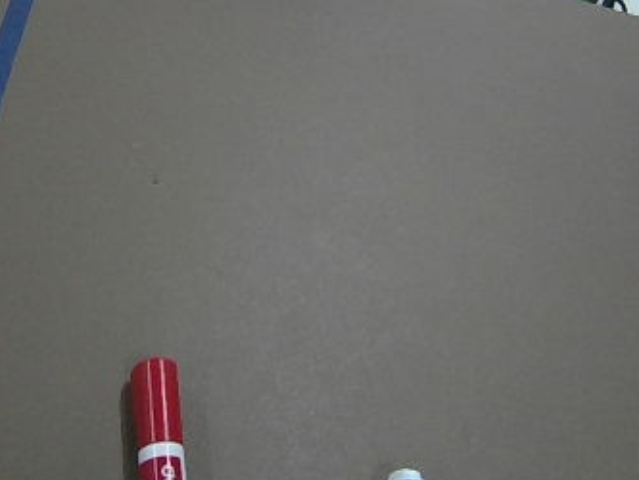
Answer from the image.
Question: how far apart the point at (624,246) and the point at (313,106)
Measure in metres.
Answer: 0.165m.

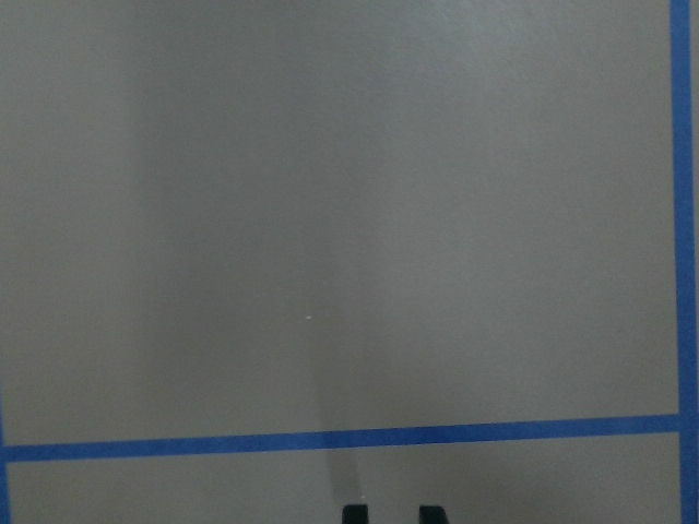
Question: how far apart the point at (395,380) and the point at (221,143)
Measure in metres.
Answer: 0.173m.

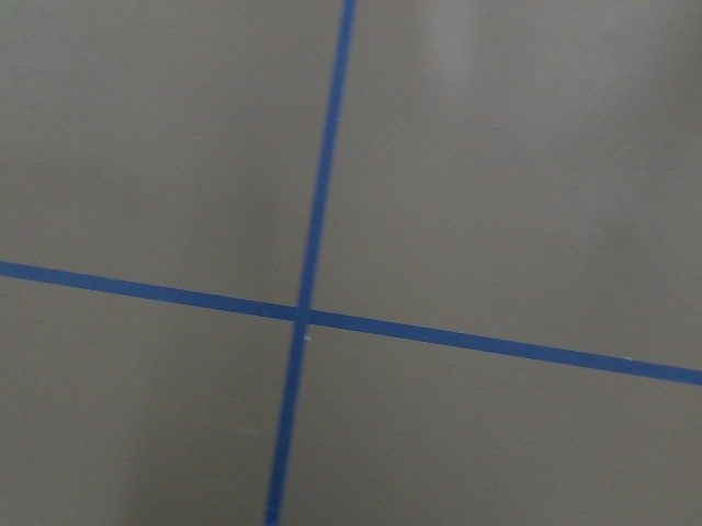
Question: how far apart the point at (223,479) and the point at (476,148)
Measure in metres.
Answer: 0.288m.

